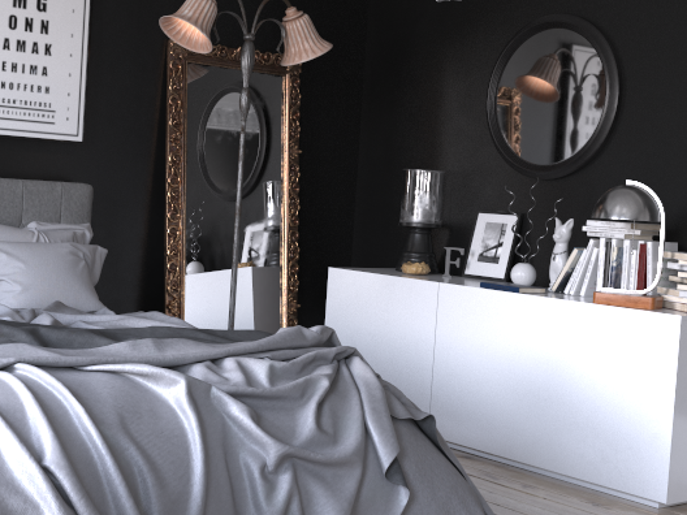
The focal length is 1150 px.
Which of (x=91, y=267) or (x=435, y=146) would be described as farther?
(x=435, y=146)

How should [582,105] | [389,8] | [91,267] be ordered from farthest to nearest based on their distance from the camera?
[389,8] → [582,105] → [91,267]

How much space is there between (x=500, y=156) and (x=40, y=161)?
2.65 metres

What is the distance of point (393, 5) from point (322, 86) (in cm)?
70

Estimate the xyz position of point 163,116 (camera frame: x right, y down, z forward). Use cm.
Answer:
(-107, -84, 676)

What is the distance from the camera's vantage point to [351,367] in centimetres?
443

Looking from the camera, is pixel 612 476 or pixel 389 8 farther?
pixel 389 8

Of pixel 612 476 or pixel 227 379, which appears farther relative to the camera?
pixel 612 476

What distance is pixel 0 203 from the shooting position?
5.96m

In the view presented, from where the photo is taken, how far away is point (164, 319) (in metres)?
5.36

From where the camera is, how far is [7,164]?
6.14 metres

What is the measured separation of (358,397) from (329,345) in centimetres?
67

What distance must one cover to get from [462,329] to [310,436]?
7.54 feet

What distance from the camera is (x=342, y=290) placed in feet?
22.6

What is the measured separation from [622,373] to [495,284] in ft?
2.90

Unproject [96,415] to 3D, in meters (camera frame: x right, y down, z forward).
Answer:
(-0.78, 0.50, 3.60)

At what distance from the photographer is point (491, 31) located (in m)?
6.93

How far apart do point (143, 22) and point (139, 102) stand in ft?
1.51

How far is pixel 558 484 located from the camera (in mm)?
5649

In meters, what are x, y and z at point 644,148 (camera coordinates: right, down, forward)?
(1.56, -0.57, 6.12)

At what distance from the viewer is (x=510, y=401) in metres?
5.92

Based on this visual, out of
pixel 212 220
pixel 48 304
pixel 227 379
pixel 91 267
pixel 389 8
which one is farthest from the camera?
pixel 389 8

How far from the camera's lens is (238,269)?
7044mm
